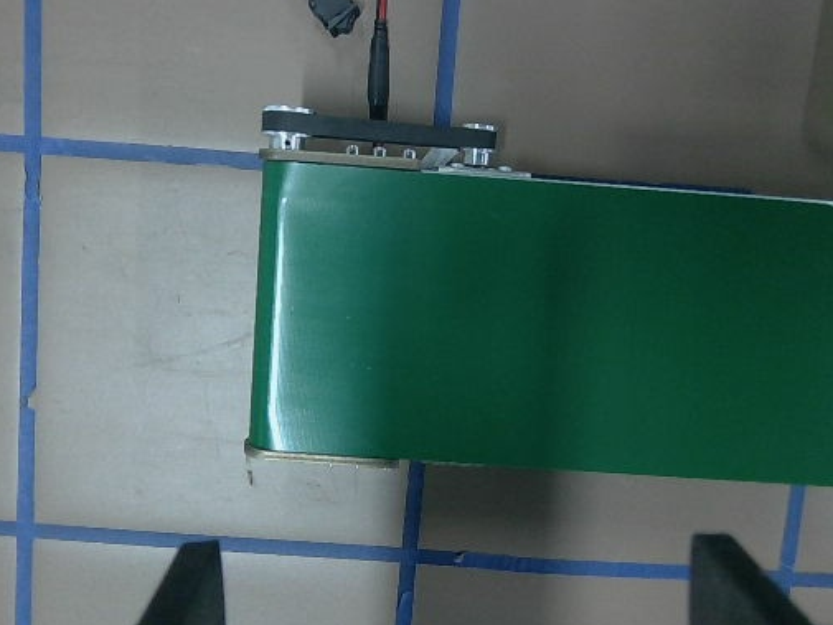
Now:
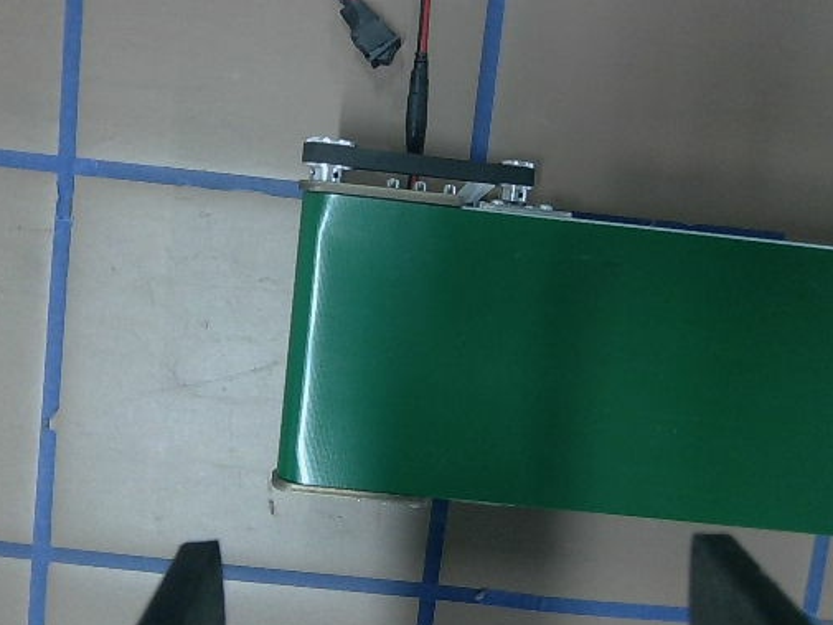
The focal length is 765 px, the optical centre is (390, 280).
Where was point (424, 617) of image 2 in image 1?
[405, 581]
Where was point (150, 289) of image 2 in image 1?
[121, 266]
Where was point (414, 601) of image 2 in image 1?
[395, 565]
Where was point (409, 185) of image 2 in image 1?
[369, 151]
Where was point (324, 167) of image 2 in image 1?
[282, 135]
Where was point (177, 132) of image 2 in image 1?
[141, 108]
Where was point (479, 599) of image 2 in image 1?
[458, 561]
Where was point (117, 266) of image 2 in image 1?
[88, 244]
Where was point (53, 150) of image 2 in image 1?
[19, 131]
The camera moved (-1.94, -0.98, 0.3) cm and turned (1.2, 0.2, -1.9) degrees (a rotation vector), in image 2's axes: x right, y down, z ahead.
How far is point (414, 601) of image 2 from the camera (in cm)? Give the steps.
Match in image 1: (395, 565)
Lens distortion: small
Without the rotation = (395, 565) rotated by (-1.2, -0.2, 1.9) degrees = (383, 583)
Shift in x = 383 - 414 = -31 px
Pixels from centre = 383 - 390 = -7 px
Depth = (focal length · move right - pixels from centre · move ahead) / shift = (765 · (-1.94) - (-7) · 0.3) / (-31) = (-1484.1 - (-2.1)) / (-31) = -1482 / (-31) = 47.8 cm
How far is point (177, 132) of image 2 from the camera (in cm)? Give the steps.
Match in image 1: (141, 108)
Lens distortion: small
Without the rotation = (141, 108) rotated by (-1.2, -0.2, 1.9) degrees = (145, 116)
Shift in x = 145 - 177 = -32 px
Pixels from centre = 145 - 390 = -245 px
Depth = (focal length · move right - pixels from centre · move ahead) / shift = (765 · (-1.94) - (-245) · 0.3) / (-32) = (-1484.1 - (-73.5)) / (-32) = -1410.6 / (-32) = 44.1 cm
